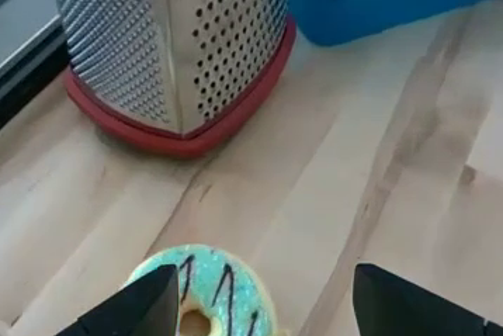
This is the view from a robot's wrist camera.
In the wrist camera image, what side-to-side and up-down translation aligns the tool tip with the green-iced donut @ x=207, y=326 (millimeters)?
left 21 mm and down 77 mm
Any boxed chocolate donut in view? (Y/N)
N
